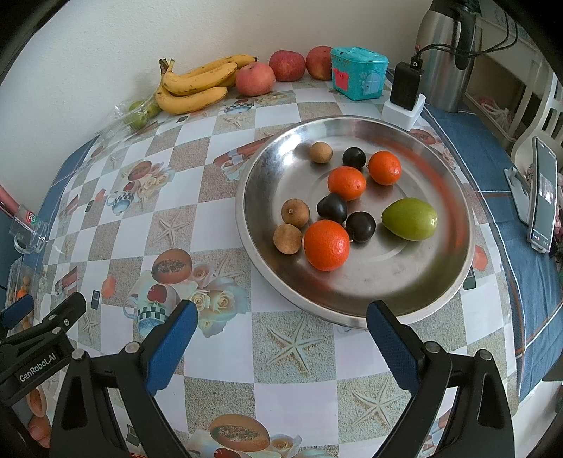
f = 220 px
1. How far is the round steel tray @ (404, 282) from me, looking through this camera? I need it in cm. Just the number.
16.6
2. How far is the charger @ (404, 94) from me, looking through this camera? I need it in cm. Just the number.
21.1
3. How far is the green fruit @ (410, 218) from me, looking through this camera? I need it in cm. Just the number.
15.9
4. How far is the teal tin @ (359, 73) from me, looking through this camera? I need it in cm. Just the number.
23.9
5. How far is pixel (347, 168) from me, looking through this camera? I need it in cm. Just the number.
18.8
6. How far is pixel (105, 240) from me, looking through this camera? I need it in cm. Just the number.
23.6
